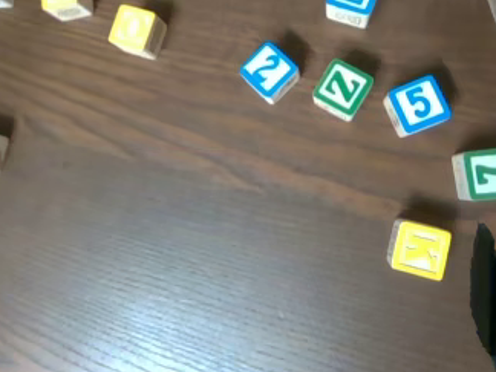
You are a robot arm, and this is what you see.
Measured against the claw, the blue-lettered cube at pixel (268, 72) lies right.
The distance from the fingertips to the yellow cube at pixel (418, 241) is 25.0 centimetres.
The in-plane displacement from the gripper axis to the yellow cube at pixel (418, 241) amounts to 13.0 centimetres right and 11.9 centimetres down.
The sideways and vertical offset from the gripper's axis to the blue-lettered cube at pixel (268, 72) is 4.2 centimetres right and 3.6 centimetres down.
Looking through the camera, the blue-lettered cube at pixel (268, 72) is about 33.8 centimetres away.
